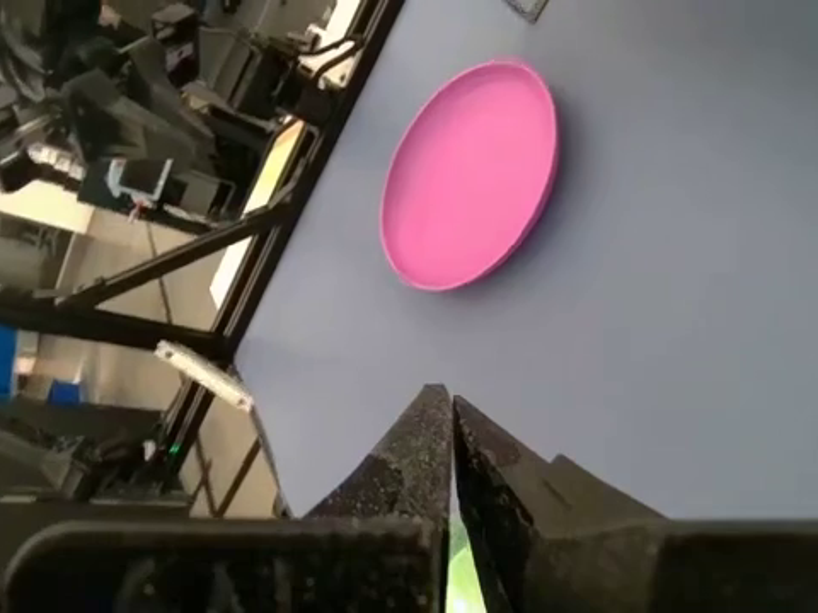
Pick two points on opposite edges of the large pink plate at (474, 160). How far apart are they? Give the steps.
Physical size ~ 19.4 cm
Edge pixels: (416, 285), (526, 64)
Size in the image = sqrt((526 - 416)**2 + (285 - 64)**2) = 247 px
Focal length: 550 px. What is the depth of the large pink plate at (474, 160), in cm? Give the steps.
Distance from the camera = focal length * physical size / size in the image = 550 * 19.4 / 247 = 43.2 cm
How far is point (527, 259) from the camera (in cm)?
41.3
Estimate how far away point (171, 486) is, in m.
0.88
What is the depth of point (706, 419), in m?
0.30
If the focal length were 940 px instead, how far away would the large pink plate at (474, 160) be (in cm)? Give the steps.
Distance from the camera = focal length * physical size / size in the image = 940 * 19.4 / 247 = 73.8 cm
